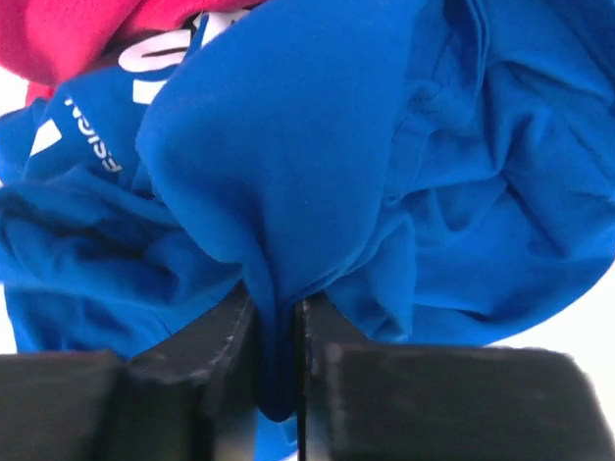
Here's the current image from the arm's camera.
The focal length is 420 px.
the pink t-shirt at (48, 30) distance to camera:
13 centimeters
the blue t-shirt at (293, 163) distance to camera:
11 centimeters
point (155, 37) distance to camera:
14 centimeters
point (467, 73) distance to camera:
15 centimeters
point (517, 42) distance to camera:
15 centimeters
